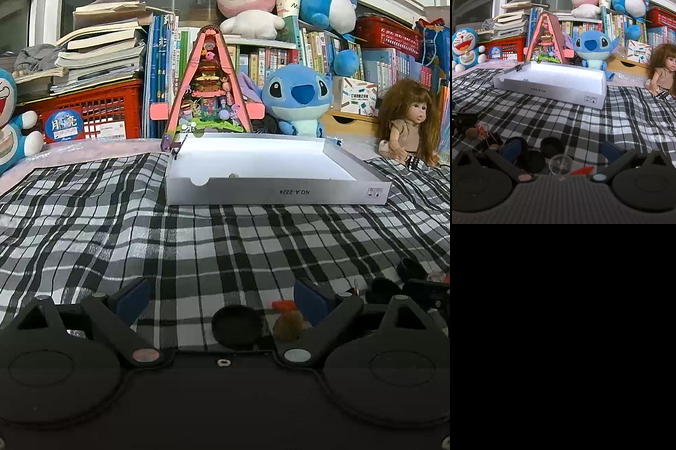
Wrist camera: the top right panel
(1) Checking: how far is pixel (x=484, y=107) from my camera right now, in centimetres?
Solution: It's about 24.6 cm away.
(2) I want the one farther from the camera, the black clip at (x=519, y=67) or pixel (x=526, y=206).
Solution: The black clip at (x=519, y=67) is further away.
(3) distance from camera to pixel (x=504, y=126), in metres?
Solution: It's 0.207 m away.
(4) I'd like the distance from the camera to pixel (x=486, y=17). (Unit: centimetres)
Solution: That's 59.4 cm.
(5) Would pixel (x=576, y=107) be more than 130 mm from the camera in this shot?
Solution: Yes.
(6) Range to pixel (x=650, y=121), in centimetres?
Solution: It's about 25.4 cm away.
